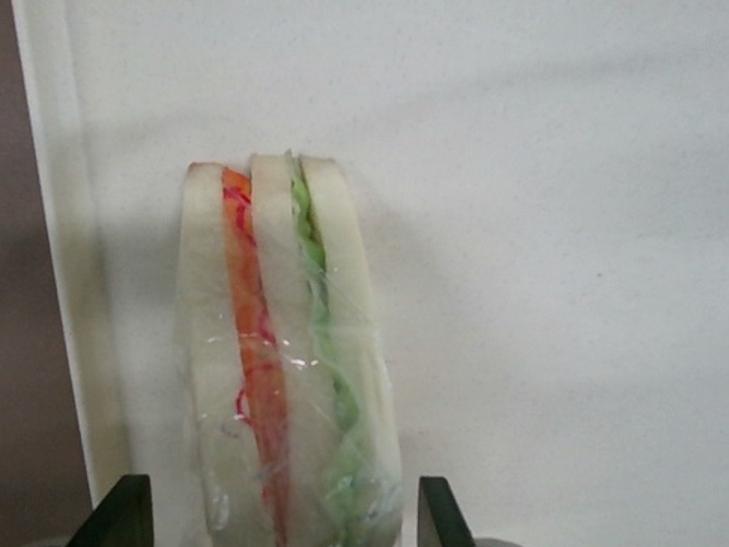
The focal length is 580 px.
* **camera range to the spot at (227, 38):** 7.0 inches
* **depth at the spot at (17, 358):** 7.7 inches
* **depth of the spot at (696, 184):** 7.6 inches
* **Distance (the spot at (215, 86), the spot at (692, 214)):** 6.2 inches
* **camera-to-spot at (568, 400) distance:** 8.1 inches
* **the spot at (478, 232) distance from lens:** 7.6 inches
